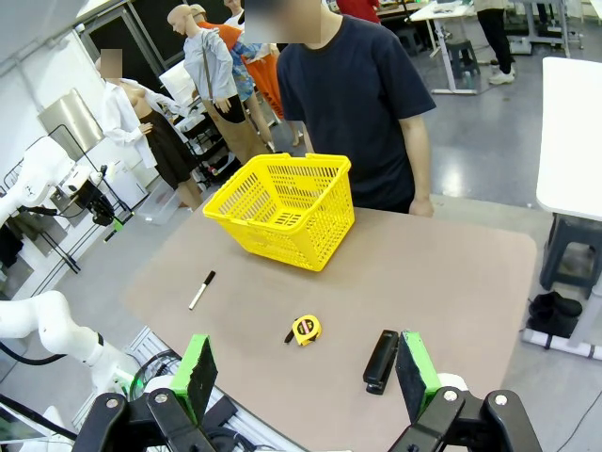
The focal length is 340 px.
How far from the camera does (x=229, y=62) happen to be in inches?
79.37

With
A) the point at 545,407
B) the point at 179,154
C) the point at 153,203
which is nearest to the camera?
the point at 545,407

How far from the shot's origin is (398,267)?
29.39 inches

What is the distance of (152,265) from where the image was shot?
3.857ft

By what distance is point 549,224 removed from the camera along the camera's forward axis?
1.658m

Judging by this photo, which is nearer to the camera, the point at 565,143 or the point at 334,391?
the point at 334,391

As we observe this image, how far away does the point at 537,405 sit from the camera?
1.054 m

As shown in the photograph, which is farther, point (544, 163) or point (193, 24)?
point (193, 24)

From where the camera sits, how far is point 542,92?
2.565m

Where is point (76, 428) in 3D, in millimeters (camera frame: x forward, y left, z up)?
(902, 822, -711)

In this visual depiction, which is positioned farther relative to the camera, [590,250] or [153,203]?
[153,203]

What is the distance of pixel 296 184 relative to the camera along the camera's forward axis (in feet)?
3.158

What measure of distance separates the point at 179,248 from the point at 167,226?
2279mm

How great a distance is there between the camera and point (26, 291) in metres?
3.188

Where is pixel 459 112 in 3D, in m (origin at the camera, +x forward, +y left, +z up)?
(2.819, -1.480, 1.138)

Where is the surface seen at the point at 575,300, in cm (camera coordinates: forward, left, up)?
(118.7, -126.2, -30.7)

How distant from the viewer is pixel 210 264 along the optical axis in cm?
103.3

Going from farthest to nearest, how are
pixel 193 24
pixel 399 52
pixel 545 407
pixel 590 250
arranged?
pixel 193 24 → pixel 590 250 → pixel 545 407 → pixel 399 52

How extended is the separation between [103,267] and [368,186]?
326.7cm

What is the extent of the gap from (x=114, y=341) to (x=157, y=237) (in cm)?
116.9

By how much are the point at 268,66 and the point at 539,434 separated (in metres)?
3.302

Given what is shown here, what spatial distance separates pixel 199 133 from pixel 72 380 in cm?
255.3

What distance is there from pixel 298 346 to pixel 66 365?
283.4 cm
